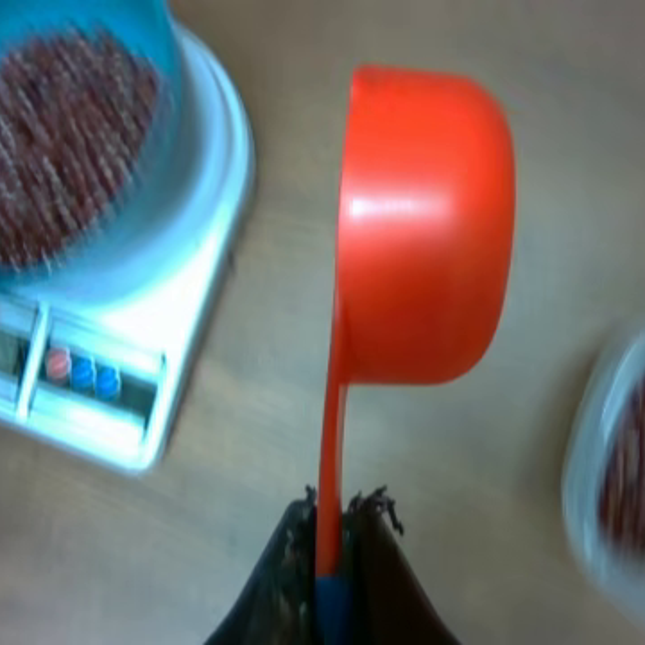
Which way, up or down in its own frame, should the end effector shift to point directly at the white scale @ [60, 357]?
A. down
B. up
A.

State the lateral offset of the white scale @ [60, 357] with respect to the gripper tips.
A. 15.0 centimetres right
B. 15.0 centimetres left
B.

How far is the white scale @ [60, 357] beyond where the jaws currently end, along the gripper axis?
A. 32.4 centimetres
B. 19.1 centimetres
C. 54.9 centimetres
B.

